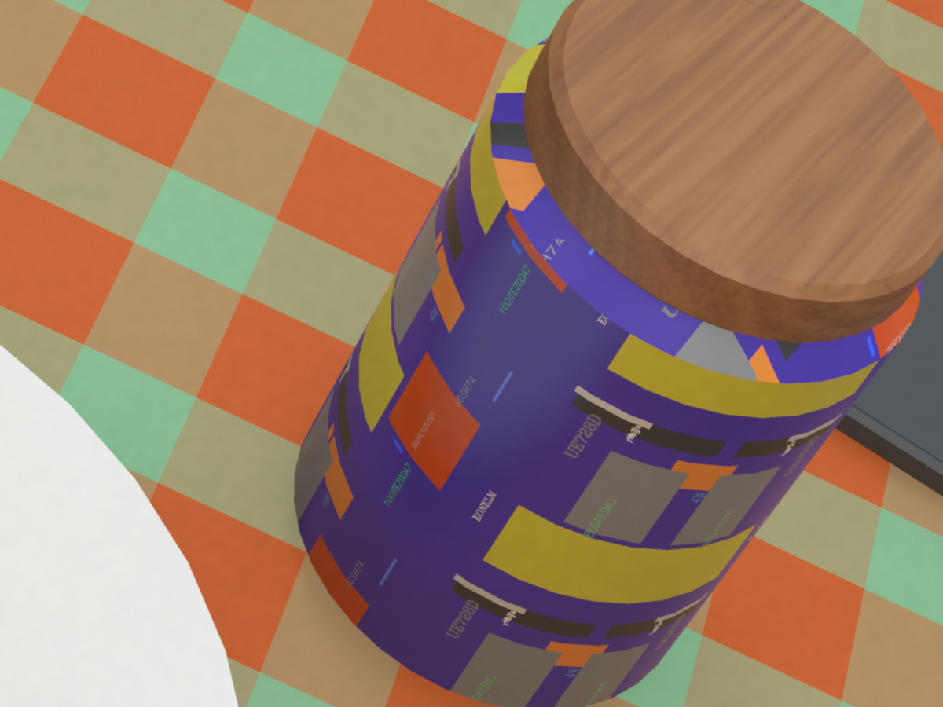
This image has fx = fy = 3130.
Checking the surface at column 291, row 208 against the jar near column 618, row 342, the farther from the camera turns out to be the surface at column 291, row 208.
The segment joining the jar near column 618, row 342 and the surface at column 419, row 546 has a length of 7.2 cm.
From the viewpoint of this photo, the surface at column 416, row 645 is 59.4 cm away.
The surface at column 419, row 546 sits 57.9 cm from the camera.
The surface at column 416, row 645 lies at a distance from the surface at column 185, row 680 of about 5.5 cm.
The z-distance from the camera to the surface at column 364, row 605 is 59.6 cm.
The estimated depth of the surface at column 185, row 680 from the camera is 55.7 cm.
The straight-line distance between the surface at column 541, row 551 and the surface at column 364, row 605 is 4.6 cm.
